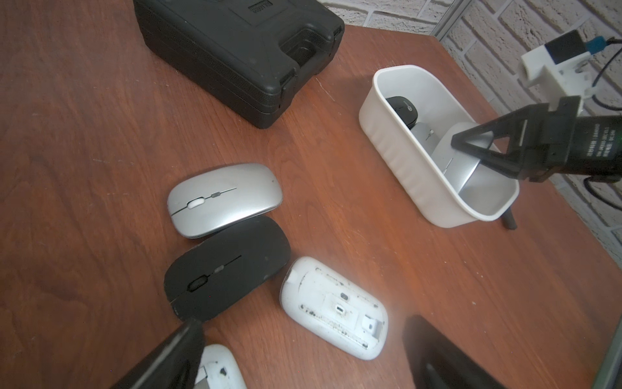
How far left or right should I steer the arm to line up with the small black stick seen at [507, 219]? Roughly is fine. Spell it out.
Thirty-five centimetres right.
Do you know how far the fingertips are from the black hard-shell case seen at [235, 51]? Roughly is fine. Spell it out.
Twenty-six centimetres.
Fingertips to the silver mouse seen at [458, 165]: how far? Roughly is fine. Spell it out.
Thirty-four centimetres.
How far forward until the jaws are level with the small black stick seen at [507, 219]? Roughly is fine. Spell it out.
Twenty-six centimetres.
